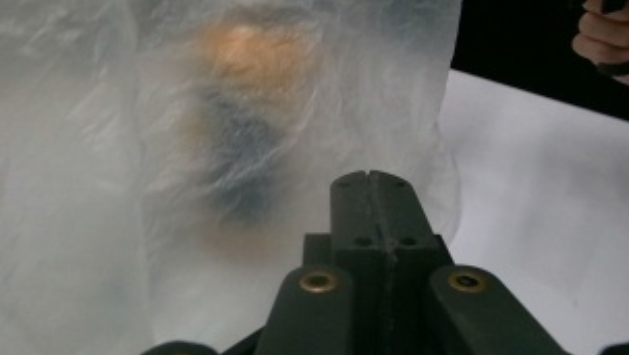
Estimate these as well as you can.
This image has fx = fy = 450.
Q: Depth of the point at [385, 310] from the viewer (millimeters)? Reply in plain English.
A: About 80 mm.
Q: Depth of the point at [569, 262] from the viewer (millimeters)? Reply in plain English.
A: About 324 mm.
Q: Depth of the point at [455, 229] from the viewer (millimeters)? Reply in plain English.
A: About 334 mm.
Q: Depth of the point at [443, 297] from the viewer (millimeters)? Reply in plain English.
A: About 67 mm.
